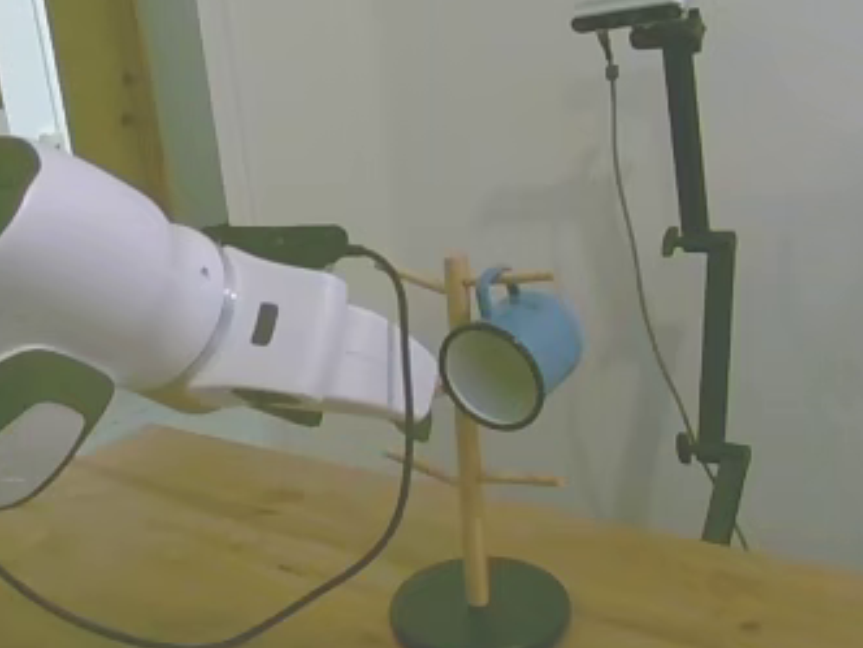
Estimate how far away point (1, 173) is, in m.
0.417
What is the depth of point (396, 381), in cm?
52.1
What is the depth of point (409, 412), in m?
0.530
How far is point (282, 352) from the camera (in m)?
0.492
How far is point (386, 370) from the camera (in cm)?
51.5
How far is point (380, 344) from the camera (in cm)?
51.4
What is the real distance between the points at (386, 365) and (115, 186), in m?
0.163
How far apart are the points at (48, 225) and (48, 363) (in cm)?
7.7
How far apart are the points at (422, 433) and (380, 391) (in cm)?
14.1
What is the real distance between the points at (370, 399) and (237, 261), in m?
0.097
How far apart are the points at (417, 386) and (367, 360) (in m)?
0.041
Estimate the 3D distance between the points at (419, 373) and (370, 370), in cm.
3.9
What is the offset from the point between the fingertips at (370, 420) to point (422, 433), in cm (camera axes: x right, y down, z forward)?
3.0, 0.4, -4.3
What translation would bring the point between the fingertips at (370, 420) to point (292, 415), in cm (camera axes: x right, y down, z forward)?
-5.3, -0.4, -0.5
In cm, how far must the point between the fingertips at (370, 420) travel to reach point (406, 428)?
7.2
